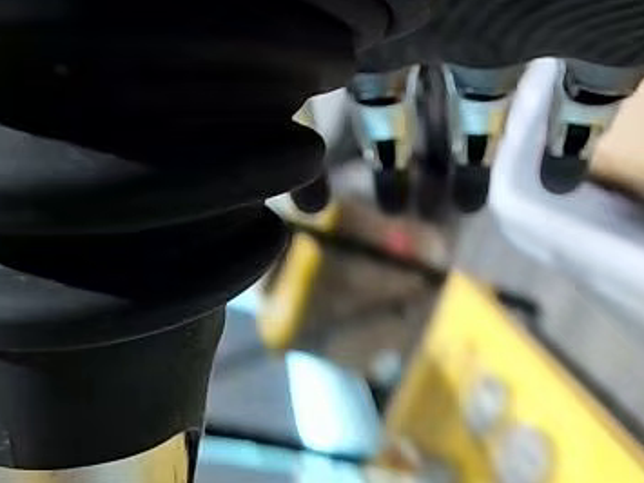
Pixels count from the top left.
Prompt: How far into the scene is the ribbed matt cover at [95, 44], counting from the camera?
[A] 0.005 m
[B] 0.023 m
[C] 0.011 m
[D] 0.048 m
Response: [D]

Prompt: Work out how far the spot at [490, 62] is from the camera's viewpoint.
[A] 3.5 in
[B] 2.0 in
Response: [A]

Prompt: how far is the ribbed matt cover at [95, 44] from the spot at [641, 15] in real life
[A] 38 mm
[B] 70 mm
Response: [B]

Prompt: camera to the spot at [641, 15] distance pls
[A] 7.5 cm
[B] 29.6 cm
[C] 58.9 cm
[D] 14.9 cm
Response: [A]

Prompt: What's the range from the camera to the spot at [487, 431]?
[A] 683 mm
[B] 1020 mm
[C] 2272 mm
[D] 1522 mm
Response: [A]

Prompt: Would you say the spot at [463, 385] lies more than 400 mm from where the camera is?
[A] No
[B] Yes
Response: [B]

